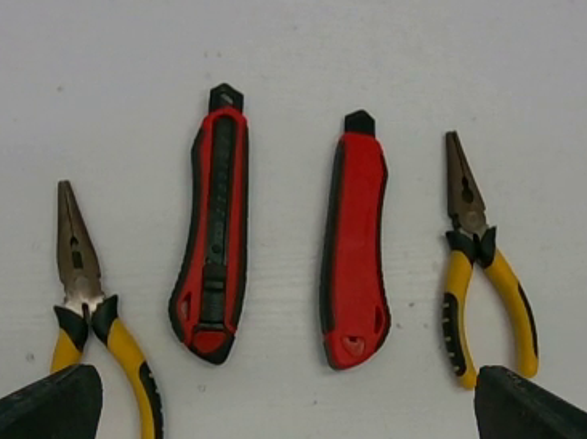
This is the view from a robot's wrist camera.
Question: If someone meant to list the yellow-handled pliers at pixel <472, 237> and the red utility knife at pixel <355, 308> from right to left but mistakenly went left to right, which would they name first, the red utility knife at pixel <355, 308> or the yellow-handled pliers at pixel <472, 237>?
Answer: the red utility knife

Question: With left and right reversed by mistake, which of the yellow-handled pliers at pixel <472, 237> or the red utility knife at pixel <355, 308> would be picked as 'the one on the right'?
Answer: the red utility knife

